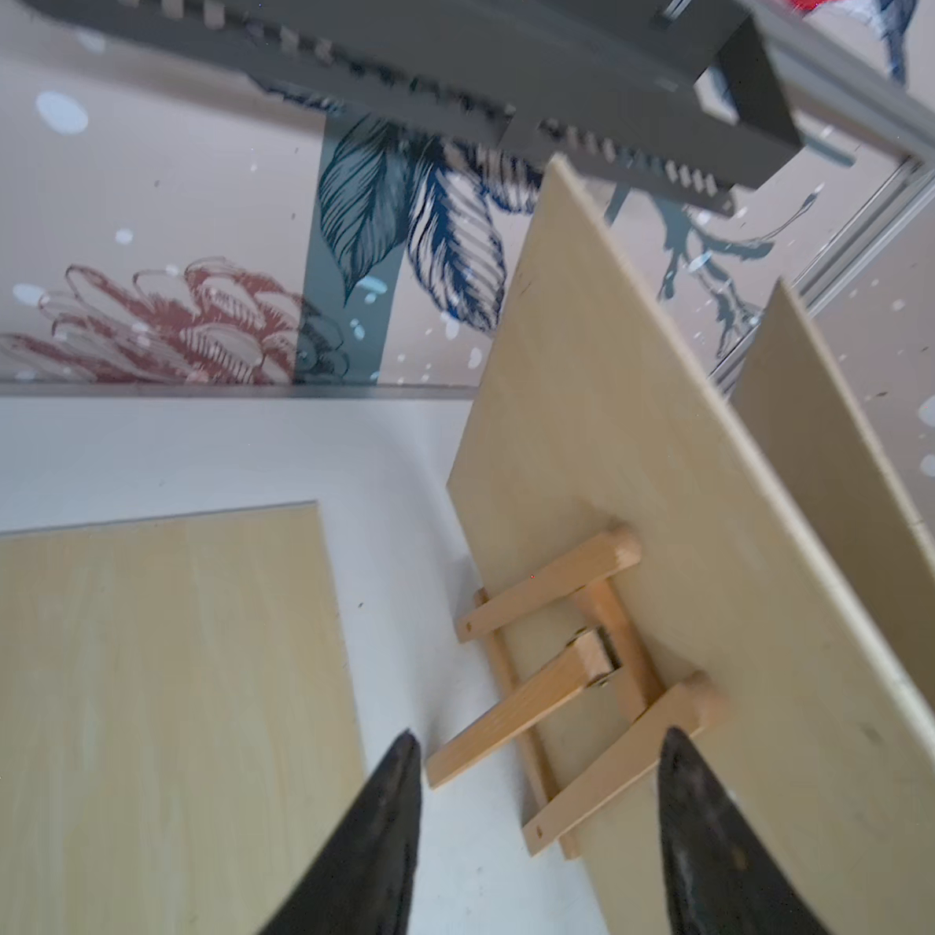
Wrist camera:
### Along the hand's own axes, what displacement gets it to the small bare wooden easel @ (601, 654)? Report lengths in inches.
You'd move 1.2 in right, 4.1 in down and 4.7 in forward.

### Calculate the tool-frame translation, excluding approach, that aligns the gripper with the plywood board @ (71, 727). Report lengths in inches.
The alignment correction needed for the plywood board @ (71, 727) in the gripper frame is 10.9 in left and 7.5 in down.

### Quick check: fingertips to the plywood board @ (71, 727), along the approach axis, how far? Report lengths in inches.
5.9 in.

